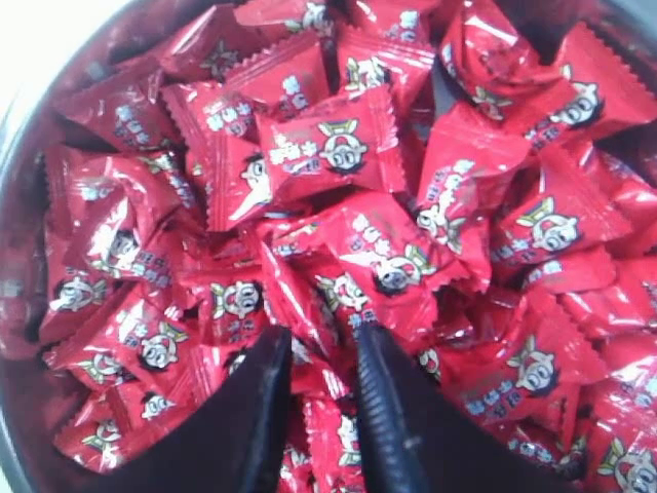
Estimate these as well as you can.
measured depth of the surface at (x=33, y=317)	17.4 cm
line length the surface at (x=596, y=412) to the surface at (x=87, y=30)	18.3 cm
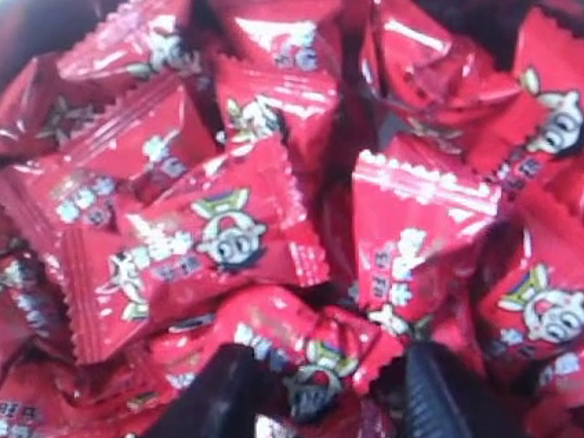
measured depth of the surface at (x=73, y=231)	14.9 cm
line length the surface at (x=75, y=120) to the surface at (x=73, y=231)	2.6 cm
